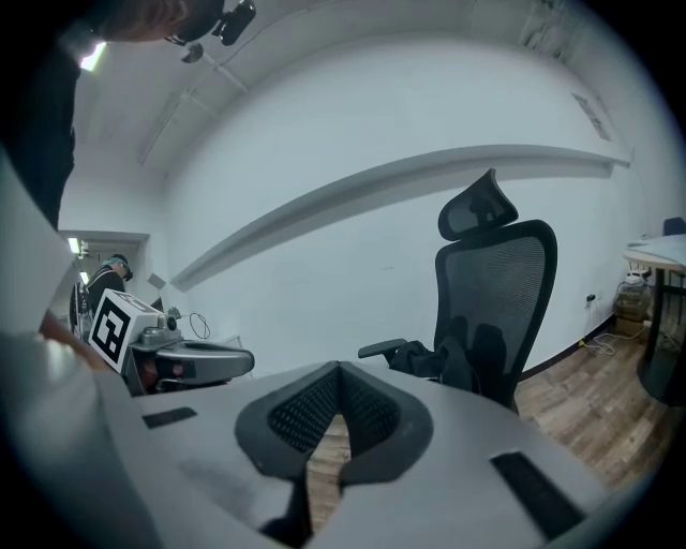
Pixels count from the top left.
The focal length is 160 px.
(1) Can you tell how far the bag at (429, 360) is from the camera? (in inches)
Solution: 16.7 in.
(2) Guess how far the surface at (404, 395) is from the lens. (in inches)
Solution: 2.4 in.
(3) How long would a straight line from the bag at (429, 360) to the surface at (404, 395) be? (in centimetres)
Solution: 47.4 cm.
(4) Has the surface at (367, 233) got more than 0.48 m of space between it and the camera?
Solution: Yes.
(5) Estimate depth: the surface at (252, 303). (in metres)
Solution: 1.071 m.
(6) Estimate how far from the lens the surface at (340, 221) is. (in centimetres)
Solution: 88.2 cm.
